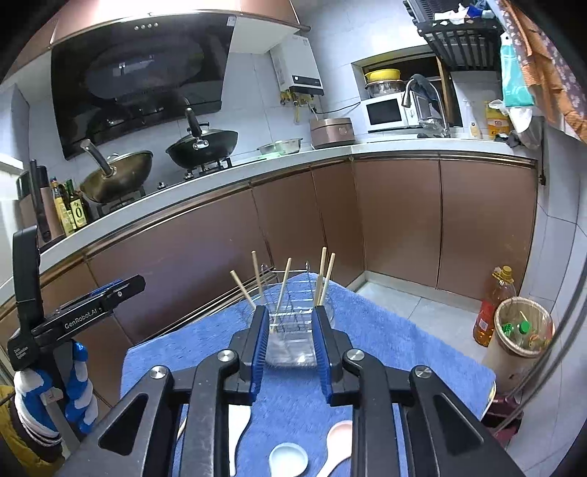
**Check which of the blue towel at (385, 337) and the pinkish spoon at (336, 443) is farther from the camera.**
the blue towel

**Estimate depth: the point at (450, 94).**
approximately 0.807 meters

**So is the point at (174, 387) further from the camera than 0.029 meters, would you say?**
yes

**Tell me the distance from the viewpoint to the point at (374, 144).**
approximately 0.901 meters

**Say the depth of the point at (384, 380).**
approximately 0.065 meters

